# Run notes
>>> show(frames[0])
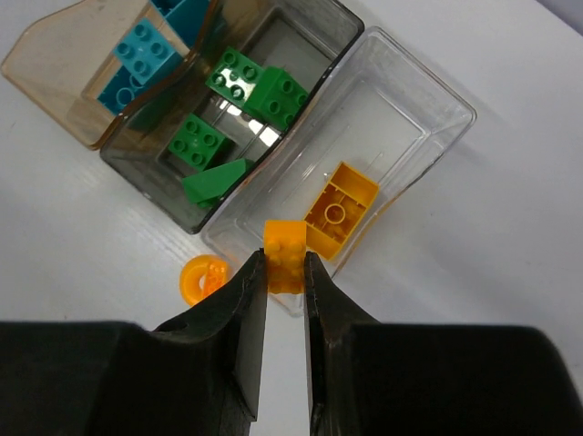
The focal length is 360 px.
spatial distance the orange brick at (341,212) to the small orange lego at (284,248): 3.9 inches.
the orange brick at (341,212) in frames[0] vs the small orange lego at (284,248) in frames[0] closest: The small orange lego.
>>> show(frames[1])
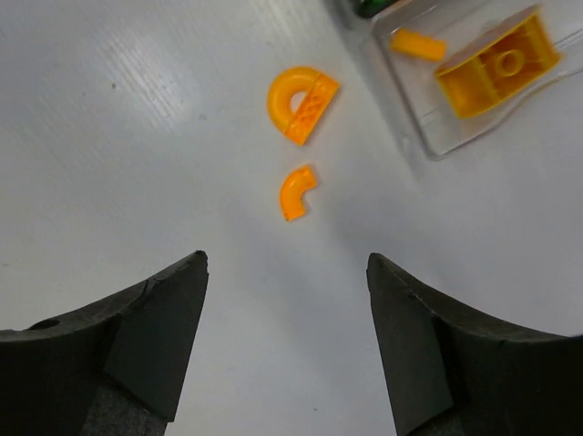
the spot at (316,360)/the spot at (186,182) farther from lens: The spot at (316,360).
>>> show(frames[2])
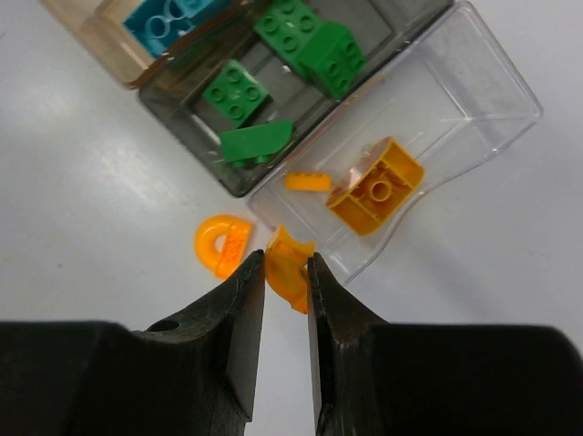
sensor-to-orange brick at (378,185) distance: 9.1 inches.
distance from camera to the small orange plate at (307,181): 10.0 inches.
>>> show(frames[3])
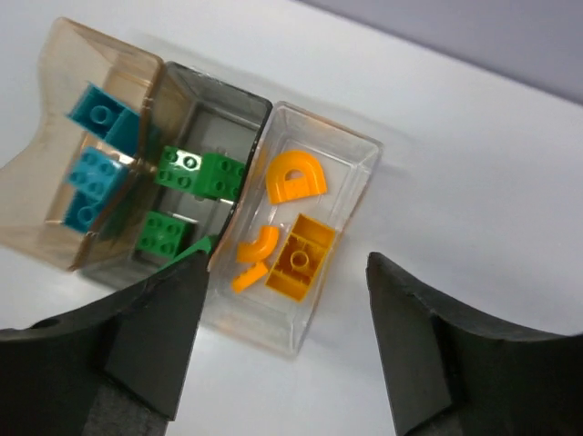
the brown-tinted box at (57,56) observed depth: 9.8 inches.
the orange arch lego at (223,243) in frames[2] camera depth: 10.8 inches.
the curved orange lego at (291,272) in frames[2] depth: 4.6 inches.
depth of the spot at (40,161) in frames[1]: 10.4 inches.
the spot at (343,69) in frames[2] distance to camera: 8.9 inches.
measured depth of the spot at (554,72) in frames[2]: 10.1 inches.
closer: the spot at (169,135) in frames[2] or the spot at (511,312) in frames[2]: The spot at (169,135) in frames[2].
